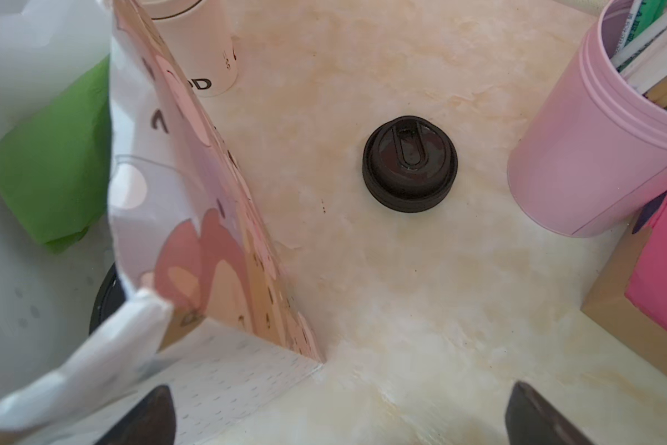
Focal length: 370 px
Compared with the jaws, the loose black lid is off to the right.
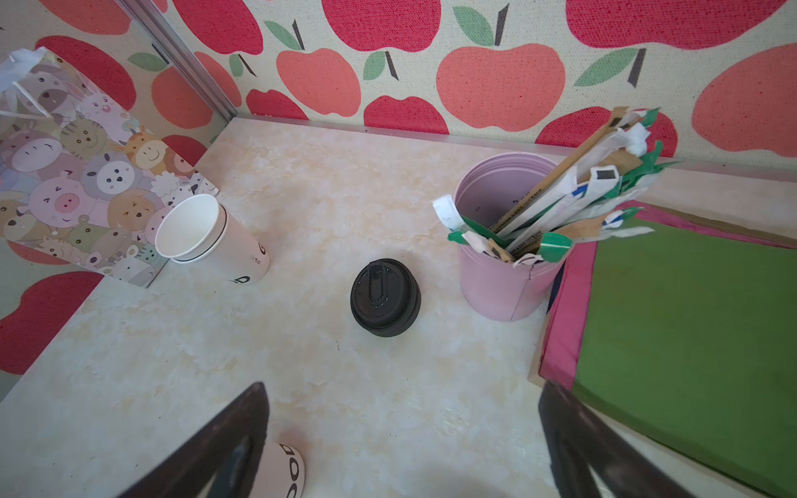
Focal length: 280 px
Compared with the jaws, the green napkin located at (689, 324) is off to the right.
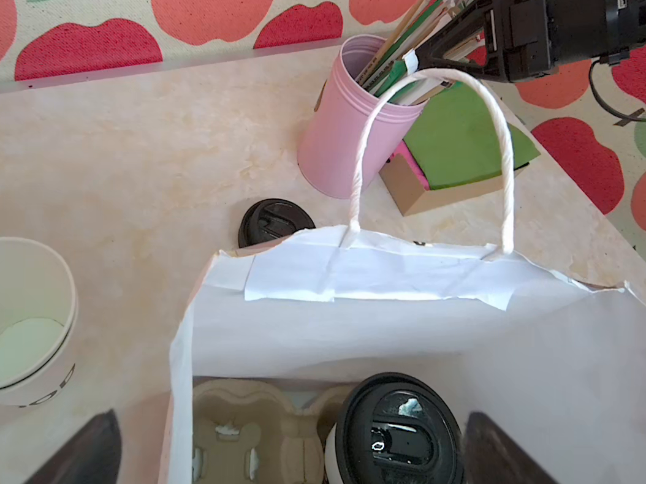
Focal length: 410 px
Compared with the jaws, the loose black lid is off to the left.
